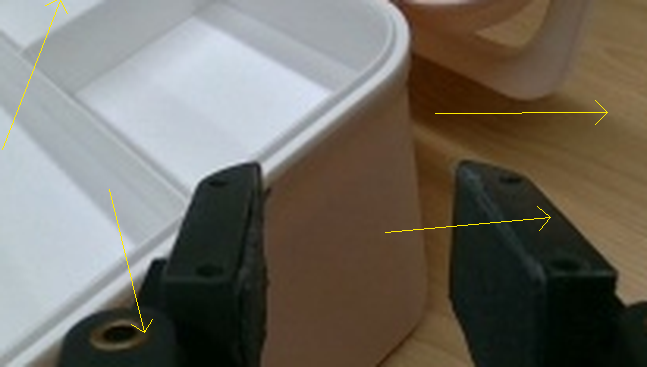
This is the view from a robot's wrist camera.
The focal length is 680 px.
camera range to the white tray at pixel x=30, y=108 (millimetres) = 225
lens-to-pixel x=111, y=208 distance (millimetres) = 192
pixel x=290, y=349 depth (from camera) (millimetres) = 203
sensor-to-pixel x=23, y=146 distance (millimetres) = 218
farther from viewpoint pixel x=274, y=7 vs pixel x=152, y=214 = pixel x=274, y=7
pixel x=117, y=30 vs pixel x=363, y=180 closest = pixel x=363, y=180
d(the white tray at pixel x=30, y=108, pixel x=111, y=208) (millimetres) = 60
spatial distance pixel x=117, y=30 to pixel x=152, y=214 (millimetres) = 80
